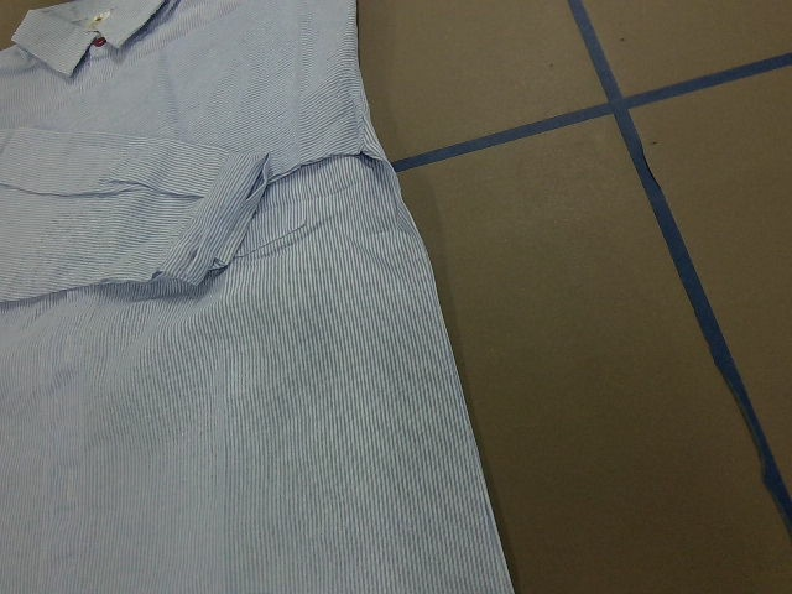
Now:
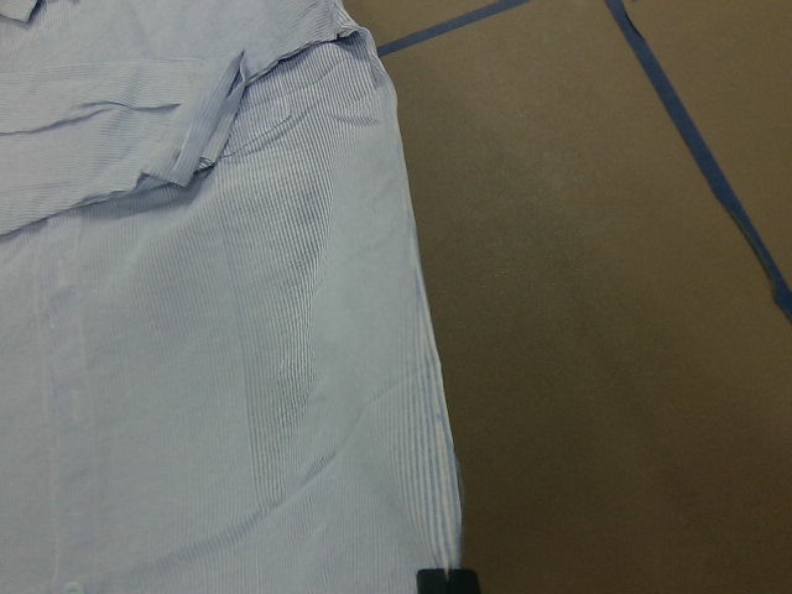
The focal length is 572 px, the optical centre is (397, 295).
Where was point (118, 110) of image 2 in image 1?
[143, 192]
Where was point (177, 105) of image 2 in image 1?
[199, 198]
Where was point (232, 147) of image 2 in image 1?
[246, 248]
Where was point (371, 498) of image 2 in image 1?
out of view
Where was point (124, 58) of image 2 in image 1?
[157, 135]
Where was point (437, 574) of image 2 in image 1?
out of view
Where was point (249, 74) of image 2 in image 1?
[271, 175]
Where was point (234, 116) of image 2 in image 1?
[252, 215]
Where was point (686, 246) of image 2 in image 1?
[678, 418]
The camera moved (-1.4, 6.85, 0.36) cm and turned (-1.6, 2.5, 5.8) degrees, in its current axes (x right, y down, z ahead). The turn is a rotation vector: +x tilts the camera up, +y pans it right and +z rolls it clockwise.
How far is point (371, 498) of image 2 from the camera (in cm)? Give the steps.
Same point in image 1: out of view, so can't triangulate
Estimated depth ≈ 26.7 cm
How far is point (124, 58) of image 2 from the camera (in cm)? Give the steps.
Same point in image 1: (157, 135)
Lens distortion: small
Without the rotation = (157, 135) rotated by (1.6, -2.5, -5.8) degrees = (109, 141)
Disparity in y = 141 - 58 = 83 px
Pixels from centre = 141 - 295 = -154 px
Depth = (focal length * move down - pixels from centre * move ahead) / disparity = (572 * 6.85 - (-154) * 0.36) / 83 = (3918.2 - (-55.44)) / 83 = 3973.64 / 83 = 47.9 cm
